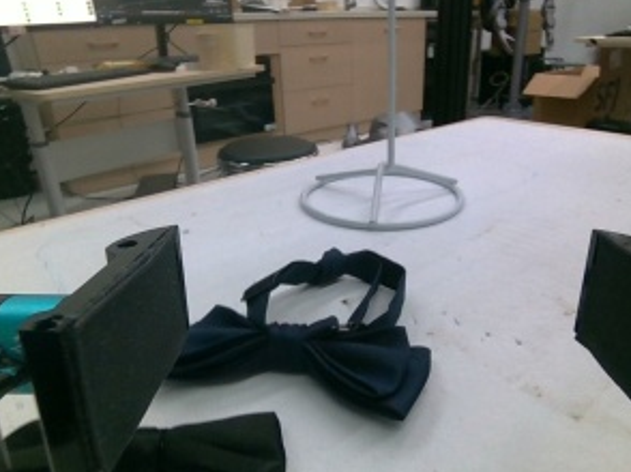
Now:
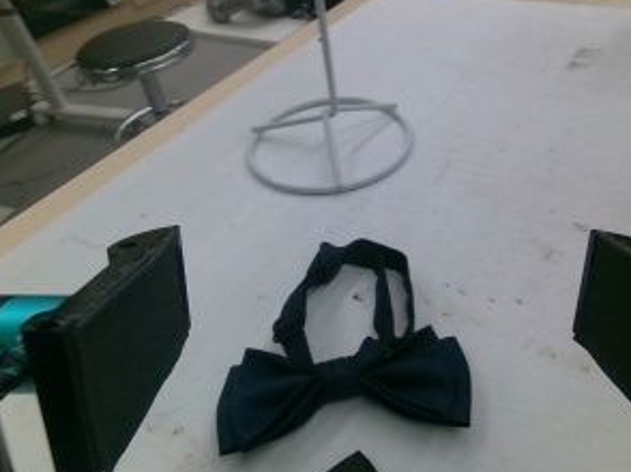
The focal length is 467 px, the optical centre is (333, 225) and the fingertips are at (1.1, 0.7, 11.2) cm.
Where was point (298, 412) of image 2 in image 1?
[229, 356]
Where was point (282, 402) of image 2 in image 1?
[214, 341]
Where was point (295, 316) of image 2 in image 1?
[268, 280]
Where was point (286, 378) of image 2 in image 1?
[235, 329]
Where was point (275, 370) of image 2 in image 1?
[230, 322]
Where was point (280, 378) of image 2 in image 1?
[229, 327]
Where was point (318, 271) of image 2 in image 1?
[316, 268]
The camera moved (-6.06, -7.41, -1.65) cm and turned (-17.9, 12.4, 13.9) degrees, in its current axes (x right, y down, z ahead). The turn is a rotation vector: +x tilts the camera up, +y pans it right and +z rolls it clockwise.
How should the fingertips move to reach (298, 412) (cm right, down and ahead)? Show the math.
Same point in image 1: (229, 356)
Lens distortion: small
Without the rotation = (229, 356) rotated by (17.9, -12.4, -13.9) degrees = (142, 245)
Parallax in y = 245 - 412 = -167 px
Pixels from centre = 245 - 225 = 20 px
Depth = (focal length * move down - pixels from centre * move ahead) / parallax = (467 * (-7.41) - 20 * (-1.65)) / (-167) = (-3460.47 - (-33)) / (-167) = -3427.47 / (-167) = 20.5 cm
Right of the camera = (x - centre x) * depth / focal length = (298 - 333) * 20.5 / 467 = -1.5 cm
Down from the camera = (y - centre y) * depth / focal length = (412 - 225) * 20.5 / 467 = 8.2 cm
Offset = (right, down, depth) - fingertips = (-1.5, 8.2, 20.5) - (1.1, 0.7, 11.2) = (-2.6, 7.5, 9.3) cm
If I closed now, would that point be between the fingertips? no
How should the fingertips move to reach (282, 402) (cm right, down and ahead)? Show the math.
Same point in image 1: (214, 341)
Lens distortion: small
Without the rotation = (214, 341) rotated by (17.9, -12.4, -13.9) degrees = (121, 235)
Parallax in y = 235 - 402 = -167 px
Pixels from centre = 235 - 225 = 10 px
Depth = (focal length * move down - pixels from centre * move ahead) / parallax = (467 * (-7.41) - 10 * (-1.65)) / (-167) = (-3460.47 - (-16.5)) / (-167) = -3443.97 / (-167) = 20.6 cm
Right of the camera = (x - centre x) * depth / focal length = (282 - 333) * 20.6 / 467 = -2.2 cm
Down from the camera = (y - centre y) * depth / focal length = (402 - 225) * 20.6 / 467 = 7.8 cm
Offset = (right, down, depth) - fingertips = (-2.2, 7.8, 20.6) - (1.1, 0.7, 11.2) = (-3.3, 7.1, 9.4) cm
If I closed now, would that point be between the fingertips? no
